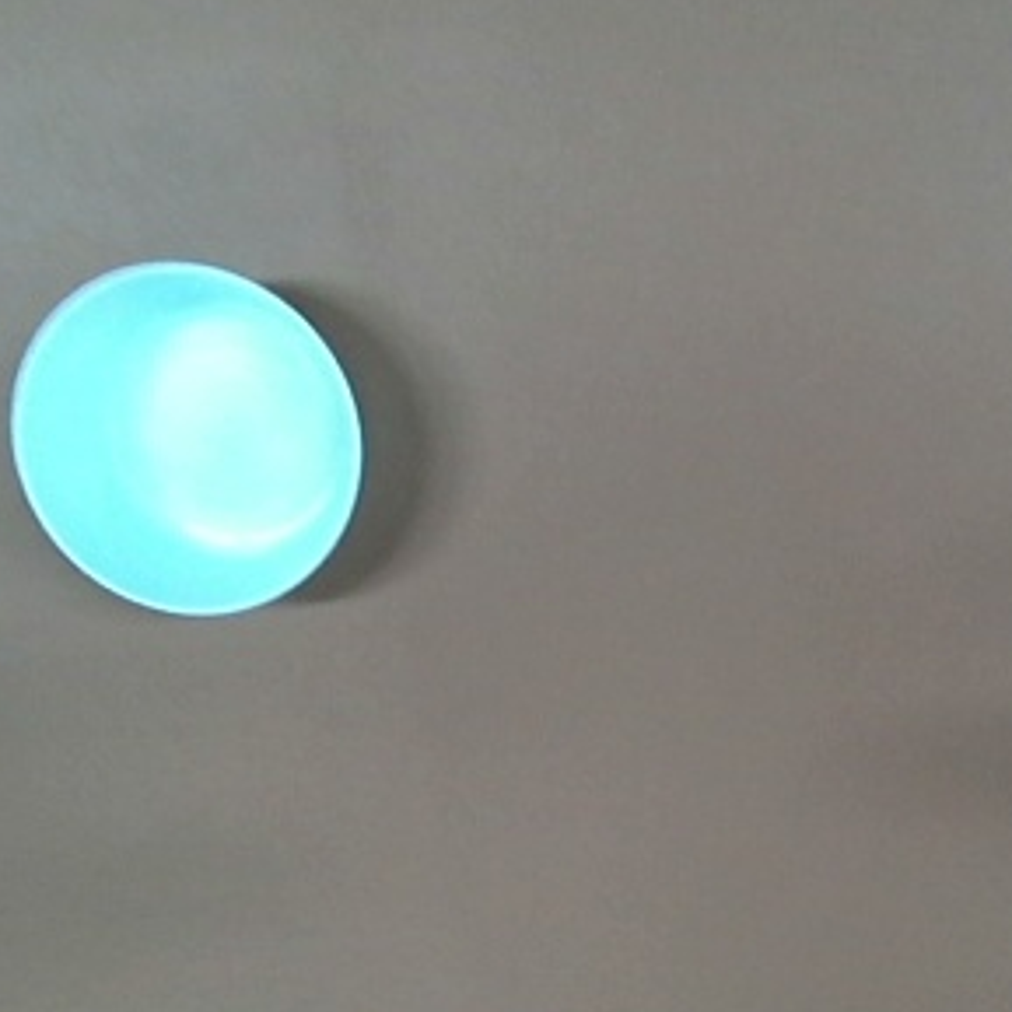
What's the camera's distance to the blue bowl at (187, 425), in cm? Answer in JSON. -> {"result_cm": 49.7}
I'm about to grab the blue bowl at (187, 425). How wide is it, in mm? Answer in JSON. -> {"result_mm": 123}
